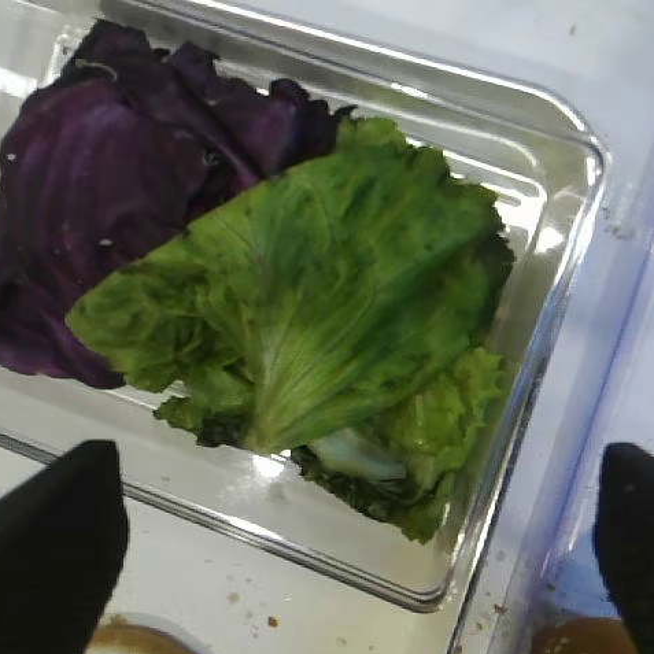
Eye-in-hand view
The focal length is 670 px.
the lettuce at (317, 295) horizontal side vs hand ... Left.
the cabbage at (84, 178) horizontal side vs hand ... Left.
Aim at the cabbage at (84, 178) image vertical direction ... Up.
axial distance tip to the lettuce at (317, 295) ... 8.3 cm.
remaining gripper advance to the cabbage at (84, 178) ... 9.9 cm.
